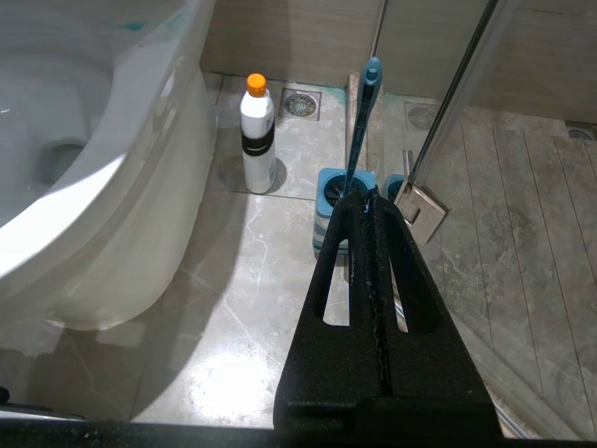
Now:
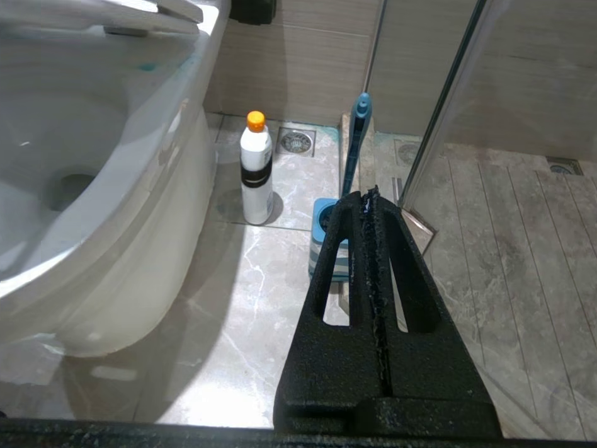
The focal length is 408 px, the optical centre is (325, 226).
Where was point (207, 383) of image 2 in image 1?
[210, 357]
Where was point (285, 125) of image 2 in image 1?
[289, 85]
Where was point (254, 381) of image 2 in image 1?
[258, 355]
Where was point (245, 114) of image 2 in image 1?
[246, 76]
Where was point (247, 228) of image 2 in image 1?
[250, 197]
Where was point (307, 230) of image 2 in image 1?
[311, 200]
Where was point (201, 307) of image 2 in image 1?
[202, 280]
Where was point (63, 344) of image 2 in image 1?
[63, 319]
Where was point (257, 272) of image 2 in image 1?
[260, 244]
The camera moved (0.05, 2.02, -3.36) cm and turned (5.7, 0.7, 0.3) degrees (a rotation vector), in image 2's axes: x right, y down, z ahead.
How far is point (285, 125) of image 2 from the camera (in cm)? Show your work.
Same point in image 1: (289, 85)
Lens distortion: small
Without the rotation = (289, 85) rotated by (-5.7, -0.7, -0.3) degrees = (284, 129)
Shift in y = 129 - 125 = 4 px, too small to triangulate
Depth ≈ 109.4 cm
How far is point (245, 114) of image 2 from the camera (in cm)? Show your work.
Same point in image 1: (246, 76)
Lens distortion: small
Without the rotation = (246, 76) rotated by (-5.7, -0.7, -0.3) degrees = (243, 121)
Shift in y = 121 - 114 = 7 px, too small to triangulate
Depth ≈ 108.7 cm
